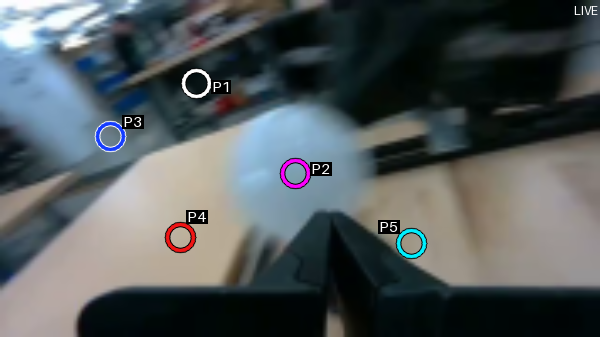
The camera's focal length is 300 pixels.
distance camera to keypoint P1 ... 306cm
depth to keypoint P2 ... 13cm
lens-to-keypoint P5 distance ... 41cm
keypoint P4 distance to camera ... 65cm
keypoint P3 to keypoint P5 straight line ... 559cm
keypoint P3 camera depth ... 489cm
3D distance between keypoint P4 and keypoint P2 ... 60cm
